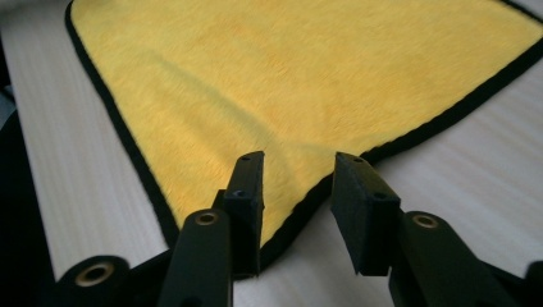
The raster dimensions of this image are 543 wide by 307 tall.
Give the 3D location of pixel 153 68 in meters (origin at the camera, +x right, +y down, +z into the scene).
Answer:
(-0.102, -0.073, 0.240)

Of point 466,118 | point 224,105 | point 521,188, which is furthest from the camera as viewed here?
point 224,105

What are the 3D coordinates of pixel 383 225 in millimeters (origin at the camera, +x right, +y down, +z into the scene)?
(29, 19, 72)

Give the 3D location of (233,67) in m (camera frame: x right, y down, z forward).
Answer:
(-0.030, -0.069, 0.221)

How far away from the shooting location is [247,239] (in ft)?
0.239

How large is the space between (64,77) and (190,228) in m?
0.272

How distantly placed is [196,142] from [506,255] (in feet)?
0.590

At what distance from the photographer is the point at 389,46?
0.675 ft

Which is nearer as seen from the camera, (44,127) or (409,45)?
(409,45)

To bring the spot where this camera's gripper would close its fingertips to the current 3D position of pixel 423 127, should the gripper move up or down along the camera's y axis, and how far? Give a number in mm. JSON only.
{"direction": "up", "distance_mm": 22}

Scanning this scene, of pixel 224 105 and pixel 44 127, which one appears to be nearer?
pixel 224 105

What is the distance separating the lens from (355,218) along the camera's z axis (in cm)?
8.0

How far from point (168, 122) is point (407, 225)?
0.590 ft

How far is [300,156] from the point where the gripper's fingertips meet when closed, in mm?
57

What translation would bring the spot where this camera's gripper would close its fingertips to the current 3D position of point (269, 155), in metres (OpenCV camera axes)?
(-0.010, -0.005, 0.061)

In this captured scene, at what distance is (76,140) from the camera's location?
8.34 inches

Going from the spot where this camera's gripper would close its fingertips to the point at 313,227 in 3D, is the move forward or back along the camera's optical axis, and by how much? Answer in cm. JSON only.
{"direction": "forward", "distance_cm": 3.6}

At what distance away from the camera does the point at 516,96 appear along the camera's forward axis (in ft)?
0.549

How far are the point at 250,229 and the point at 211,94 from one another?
158 mm

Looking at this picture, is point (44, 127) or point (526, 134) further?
point (44, 127)

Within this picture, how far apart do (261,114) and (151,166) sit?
0.082 m

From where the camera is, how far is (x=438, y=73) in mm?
185

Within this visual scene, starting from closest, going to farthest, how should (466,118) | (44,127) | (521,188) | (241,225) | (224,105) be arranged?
(241,225)
(521,188)
(466,118)
(224,105)
(44,127)

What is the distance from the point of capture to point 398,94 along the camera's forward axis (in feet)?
0.588

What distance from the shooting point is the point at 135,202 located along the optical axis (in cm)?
17.4

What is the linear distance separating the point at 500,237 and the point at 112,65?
12.06 inches

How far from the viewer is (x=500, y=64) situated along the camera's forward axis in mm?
180
